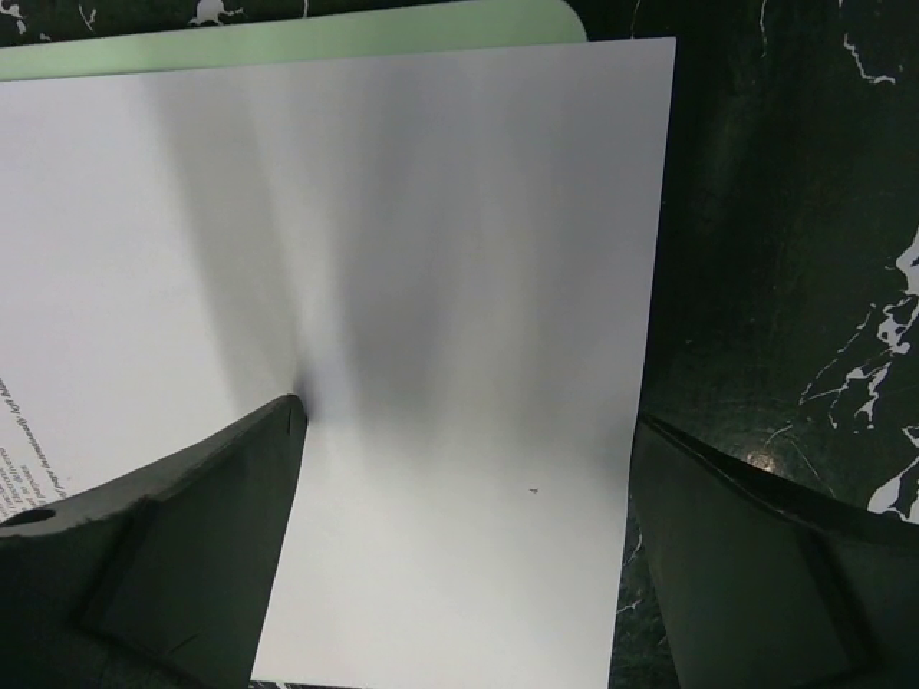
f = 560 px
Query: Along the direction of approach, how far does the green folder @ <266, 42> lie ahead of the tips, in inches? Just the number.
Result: 1.7
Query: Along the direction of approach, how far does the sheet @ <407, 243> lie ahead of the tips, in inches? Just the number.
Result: 0.9
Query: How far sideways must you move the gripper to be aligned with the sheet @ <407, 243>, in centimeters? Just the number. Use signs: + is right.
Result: -1.2
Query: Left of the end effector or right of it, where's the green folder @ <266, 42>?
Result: left
